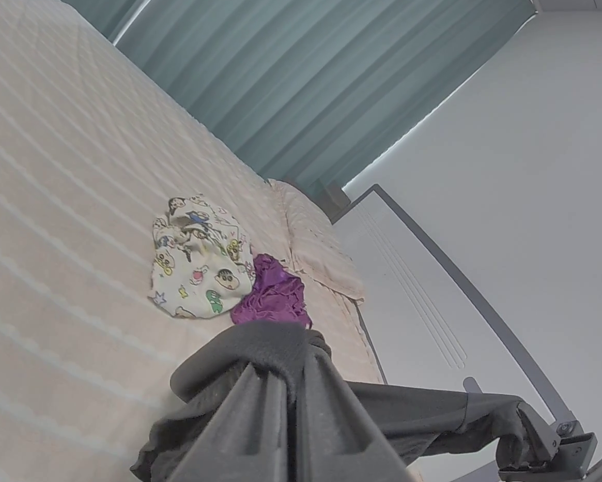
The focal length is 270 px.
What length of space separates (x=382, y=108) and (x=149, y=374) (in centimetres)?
186.2

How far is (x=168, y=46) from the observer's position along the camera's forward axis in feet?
4.02

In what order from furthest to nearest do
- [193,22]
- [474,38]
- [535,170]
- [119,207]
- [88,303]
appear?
[474,38] → [193,22] → [535,170] → [119,207] → [88,303]

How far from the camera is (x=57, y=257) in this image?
30.7 cm

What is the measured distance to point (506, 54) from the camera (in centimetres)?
135.3

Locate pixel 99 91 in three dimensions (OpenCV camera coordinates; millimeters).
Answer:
(-635, -455, 630)

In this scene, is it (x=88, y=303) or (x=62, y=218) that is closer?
(x=88, y=303)

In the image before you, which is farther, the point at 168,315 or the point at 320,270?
the point at 320,270

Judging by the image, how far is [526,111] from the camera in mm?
1045

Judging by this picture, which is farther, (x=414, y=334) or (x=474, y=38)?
(x=474, y=38)

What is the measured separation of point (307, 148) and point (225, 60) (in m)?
0.77

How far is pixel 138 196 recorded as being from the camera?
1.773ft

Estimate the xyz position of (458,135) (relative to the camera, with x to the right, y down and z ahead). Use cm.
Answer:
(91.8, -58.8, 135.0)

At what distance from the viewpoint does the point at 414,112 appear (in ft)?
5.50

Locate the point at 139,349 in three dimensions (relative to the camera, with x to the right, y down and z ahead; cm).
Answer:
(-23.3, 16.4, 34.5)

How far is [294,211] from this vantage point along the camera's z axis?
4.002 ft

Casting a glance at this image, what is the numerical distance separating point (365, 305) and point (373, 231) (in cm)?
41.4

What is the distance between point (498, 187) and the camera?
3.259 feet

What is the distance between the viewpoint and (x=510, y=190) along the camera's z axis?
0.94m

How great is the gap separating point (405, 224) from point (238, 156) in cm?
112.7

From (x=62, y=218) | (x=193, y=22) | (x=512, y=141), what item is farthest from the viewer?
(x=193, y=22)

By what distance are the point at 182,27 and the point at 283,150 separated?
3.296 feet

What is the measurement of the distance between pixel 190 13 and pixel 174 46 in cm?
22.1
